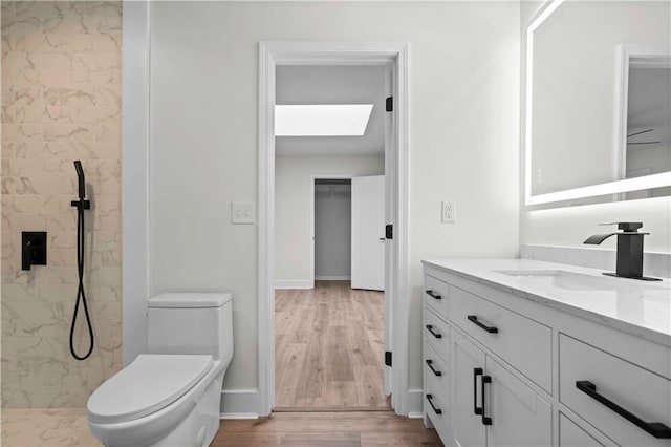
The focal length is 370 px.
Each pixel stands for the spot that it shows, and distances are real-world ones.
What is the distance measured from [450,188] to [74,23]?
2302mm

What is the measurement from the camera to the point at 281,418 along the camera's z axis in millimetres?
2014

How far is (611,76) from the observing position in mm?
1463

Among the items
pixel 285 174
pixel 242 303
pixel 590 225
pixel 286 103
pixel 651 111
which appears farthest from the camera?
pixel 285 174

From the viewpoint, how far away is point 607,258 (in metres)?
1.46

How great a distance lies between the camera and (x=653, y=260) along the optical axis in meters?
1.28

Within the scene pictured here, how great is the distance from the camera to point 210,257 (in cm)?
204

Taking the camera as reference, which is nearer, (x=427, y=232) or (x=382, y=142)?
(x=427, y=232)

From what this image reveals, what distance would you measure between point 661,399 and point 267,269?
5.66ft

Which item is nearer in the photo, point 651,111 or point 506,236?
point 651,111

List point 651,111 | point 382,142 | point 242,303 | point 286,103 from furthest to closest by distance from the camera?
point 382,142
point 286,103
point 242,303
point 651,111

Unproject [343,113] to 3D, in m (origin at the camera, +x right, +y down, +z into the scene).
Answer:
(0.09, -1.26, 4.23)

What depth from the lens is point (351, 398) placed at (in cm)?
222

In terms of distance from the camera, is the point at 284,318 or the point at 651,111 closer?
the point at 651,111

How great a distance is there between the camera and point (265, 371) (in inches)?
80.4

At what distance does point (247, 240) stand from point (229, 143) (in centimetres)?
55

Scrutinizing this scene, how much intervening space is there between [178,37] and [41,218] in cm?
128

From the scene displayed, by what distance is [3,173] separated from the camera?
6.80 feet

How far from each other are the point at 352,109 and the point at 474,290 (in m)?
3.16

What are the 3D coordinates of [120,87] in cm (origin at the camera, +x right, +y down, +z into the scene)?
(-121, -76, 207)

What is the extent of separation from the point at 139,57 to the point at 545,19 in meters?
2.14

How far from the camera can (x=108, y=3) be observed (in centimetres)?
207

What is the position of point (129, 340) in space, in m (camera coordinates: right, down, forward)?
(-1.13, 0.64, 2.03)
